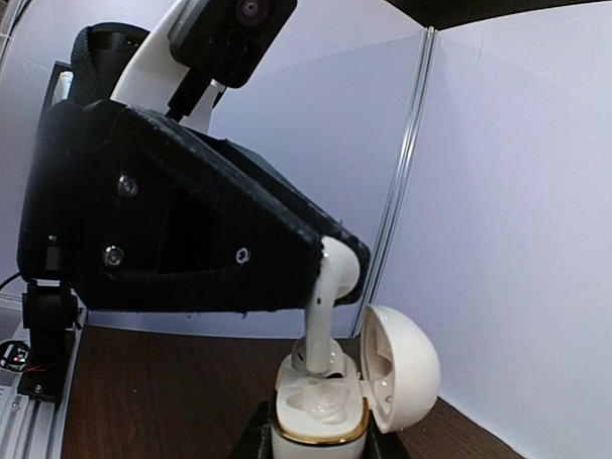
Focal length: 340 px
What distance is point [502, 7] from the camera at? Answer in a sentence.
The distance from the camera to point [502, 7] comes out to 203.8 centimetres.
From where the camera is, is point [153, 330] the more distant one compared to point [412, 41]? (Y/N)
N
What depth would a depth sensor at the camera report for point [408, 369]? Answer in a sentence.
Point [408, 369] sits 6.1 centimetres from the camera.
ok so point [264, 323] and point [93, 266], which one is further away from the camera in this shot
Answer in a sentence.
Out of point [264, 323] and point [93, 266], the one further from the camera is point [264, 323].
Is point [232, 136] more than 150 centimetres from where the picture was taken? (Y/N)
N
